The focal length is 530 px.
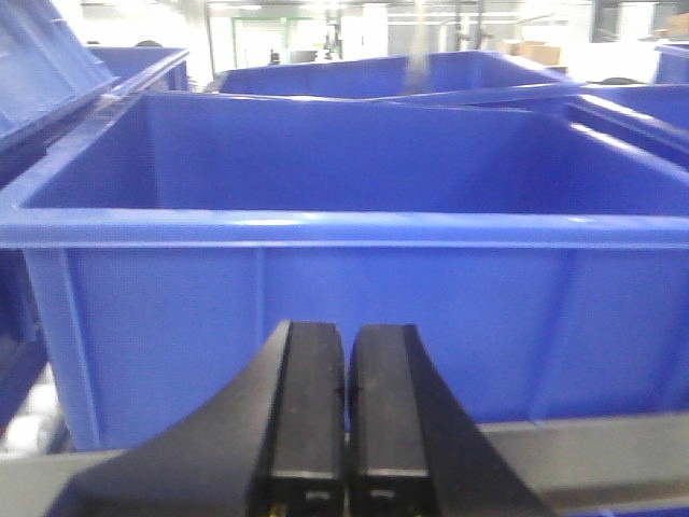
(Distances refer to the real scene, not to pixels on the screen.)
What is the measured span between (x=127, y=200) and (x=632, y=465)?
1.517 feet

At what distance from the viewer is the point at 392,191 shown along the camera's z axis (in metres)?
0.648

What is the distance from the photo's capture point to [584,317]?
0.354 meters

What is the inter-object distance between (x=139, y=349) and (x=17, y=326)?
0.181 metres

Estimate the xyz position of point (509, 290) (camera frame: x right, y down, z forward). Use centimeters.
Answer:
(11.2, 3.5, 33.7)

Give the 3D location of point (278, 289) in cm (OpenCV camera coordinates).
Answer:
(-3.1, 3.1, 31.0)

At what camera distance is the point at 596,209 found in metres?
0.525

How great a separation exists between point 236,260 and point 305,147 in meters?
0.343

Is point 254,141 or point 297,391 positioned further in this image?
point 254,141

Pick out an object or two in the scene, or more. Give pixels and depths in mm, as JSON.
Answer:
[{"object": "large blue bin", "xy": [323, 312], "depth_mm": 323}]

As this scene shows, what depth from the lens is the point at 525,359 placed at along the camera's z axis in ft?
1.192

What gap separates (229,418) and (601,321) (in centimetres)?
34.0

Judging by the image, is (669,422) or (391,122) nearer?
(669,422)

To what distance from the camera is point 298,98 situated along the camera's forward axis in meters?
0.601

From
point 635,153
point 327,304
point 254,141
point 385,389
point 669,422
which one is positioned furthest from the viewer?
point 254,141

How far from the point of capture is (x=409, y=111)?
2.032 ft

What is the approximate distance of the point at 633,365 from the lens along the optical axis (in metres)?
0.380

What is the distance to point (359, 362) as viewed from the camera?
0.101 m
